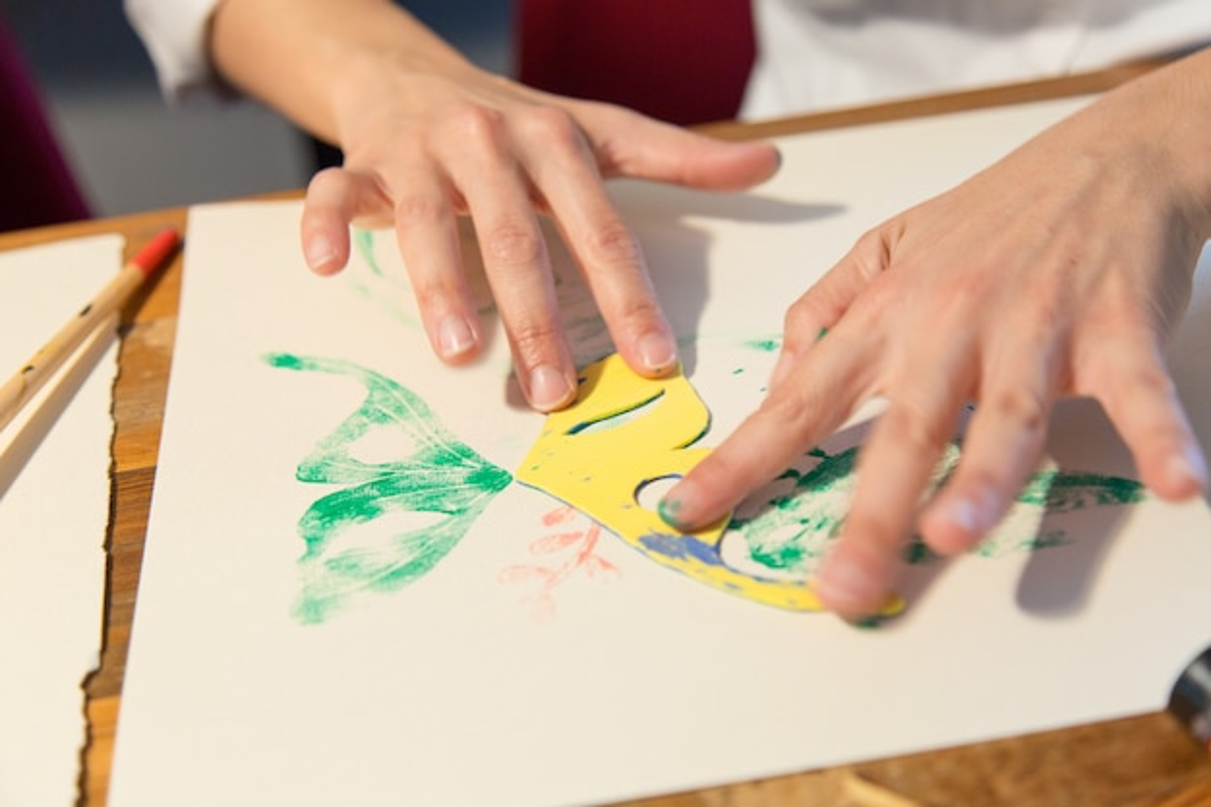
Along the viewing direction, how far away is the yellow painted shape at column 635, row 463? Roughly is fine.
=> 51 centimeters.
